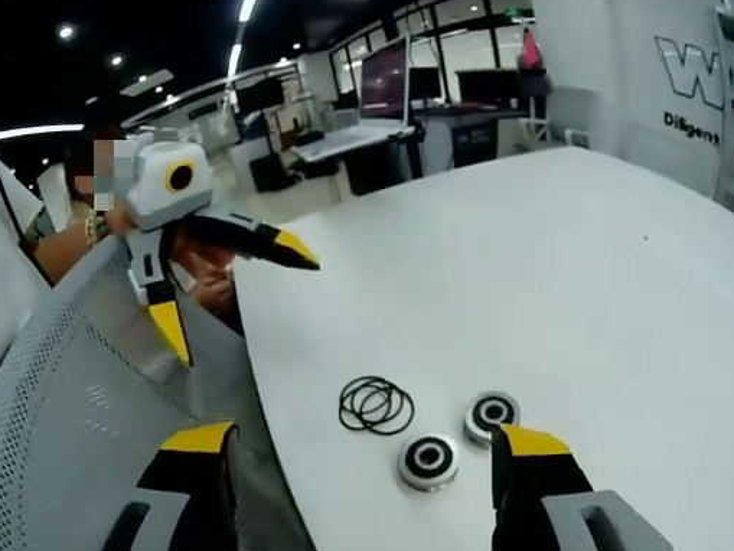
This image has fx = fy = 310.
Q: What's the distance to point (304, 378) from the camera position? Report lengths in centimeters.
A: 26.8
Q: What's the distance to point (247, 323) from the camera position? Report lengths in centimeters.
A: 34.7
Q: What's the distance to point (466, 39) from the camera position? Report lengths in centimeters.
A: 279.1
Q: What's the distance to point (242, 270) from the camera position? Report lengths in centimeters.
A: 46.0
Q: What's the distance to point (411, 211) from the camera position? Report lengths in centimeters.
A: 53.2
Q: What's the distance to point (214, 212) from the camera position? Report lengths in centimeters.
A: 24.4
